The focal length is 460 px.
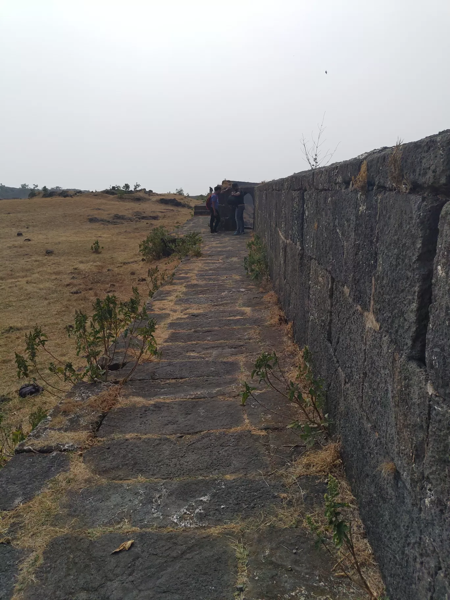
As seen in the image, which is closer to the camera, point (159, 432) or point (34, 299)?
point (159, 432)

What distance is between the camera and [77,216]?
58.9 ft

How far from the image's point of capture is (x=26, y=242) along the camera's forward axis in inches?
493

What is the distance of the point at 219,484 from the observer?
190 centimetres

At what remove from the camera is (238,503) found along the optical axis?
1781 mm

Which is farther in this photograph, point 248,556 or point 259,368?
point 259,368

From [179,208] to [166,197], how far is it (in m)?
3.83

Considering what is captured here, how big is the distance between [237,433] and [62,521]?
91 cm

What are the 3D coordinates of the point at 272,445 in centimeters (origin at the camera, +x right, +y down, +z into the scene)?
(23, 69, 217)

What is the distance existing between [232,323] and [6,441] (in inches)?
80.9

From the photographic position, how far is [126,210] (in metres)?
20.3

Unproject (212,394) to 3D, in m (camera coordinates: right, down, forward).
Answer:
(-0.08, 0.58, 2.78)

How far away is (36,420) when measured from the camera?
9.69ft

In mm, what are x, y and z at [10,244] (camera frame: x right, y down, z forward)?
(-5717, -1474, 12109)

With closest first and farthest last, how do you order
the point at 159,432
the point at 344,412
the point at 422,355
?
the point at 422,355 < the point at 344,412 < the point at 159,432

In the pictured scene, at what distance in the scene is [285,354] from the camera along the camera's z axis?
3.29m

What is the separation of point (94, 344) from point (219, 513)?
1715mm

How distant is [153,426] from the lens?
2416 mm

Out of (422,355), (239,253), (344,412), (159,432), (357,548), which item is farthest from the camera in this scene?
(239,253)

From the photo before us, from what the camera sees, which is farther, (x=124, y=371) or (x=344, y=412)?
(x=124, y=371)

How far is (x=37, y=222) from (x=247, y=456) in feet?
53.6

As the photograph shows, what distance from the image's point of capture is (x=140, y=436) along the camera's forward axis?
231cm

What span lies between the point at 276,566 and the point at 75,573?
66 cm
